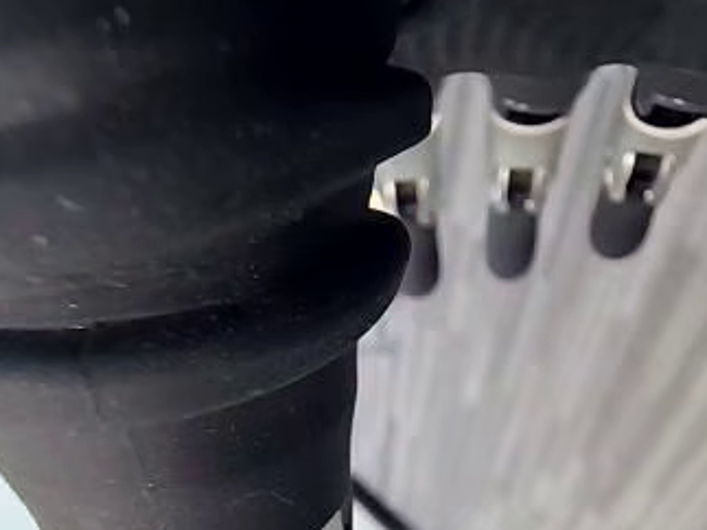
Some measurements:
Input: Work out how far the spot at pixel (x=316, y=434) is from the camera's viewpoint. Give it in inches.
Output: 2.8 in
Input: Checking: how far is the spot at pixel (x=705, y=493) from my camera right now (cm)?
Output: 83.6 cm
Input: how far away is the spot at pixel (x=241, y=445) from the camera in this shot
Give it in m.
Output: 0.065 m
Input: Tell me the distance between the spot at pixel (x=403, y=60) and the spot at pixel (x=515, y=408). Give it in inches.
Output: 43.9 in
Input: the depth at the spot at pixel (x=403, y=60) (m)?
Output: 0.099 m
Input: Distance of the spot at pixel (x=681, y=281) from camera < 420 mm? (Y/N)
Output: N
